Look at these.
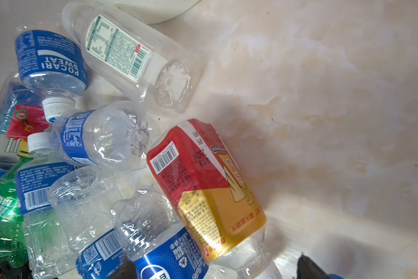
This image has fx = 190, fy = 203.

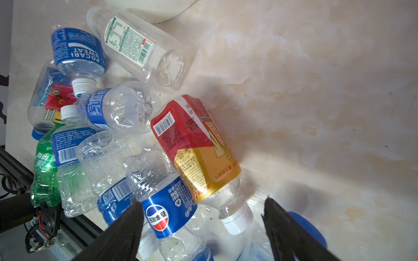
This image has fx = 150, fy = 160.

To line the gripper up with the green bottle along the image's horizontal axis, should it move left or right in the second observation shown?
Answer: left
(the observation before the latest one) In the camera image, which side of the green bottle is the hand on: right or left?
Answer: right
